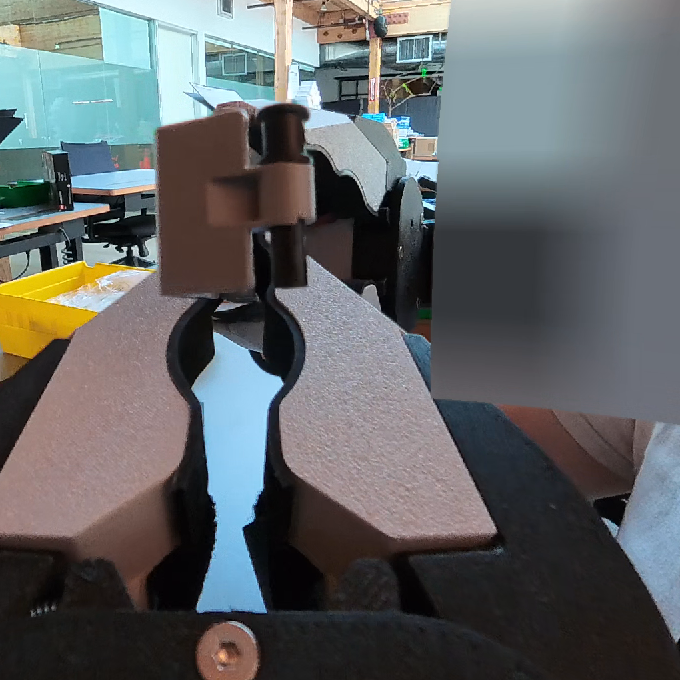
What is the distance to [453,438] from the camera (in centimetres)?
8.2

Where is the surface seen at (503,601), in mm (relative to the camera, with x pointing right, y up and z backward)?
(16, -27, -65)

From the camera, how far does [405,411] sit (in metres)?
0.09

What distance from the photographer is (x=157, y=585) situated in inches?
13.64

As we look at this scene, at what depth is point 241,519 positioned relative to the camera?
474 mm

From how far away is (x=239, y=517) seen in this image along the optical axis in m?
0.48

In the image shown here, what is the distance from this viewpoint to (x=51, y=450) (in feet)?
0.23

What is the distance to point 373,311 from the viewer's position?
0.343 feet

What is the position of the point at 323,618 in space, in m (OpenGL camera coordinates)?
(-0.002, -0.027, -0.057)

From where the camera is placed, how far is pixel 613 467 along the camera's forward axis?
38.7 cm

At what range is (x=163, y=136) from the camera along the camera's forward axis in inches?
3.26
